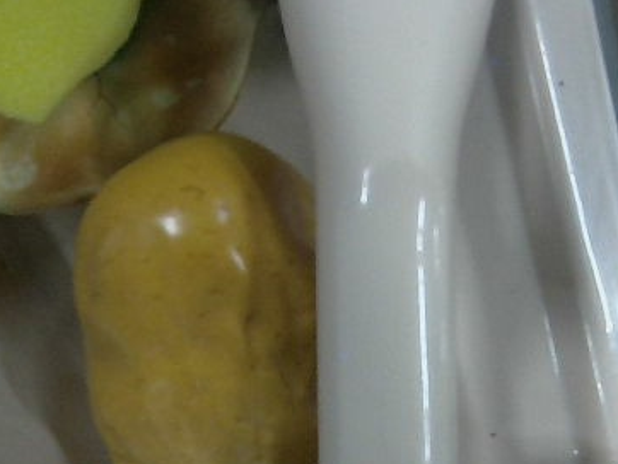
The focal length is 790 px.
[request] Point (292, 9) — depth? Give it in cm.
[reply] 13.0 cm
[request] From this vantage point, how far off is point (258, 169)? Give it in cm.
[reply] 14.1 cm
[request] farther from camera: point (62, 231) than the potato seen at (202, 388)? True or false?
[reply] True
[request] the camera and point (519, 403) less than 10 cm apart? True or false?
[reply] False
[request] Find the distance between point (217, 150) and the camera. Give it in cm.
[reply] 14.0 cm
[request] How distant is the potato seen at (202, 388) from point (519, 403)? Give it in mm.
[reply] 98 mm
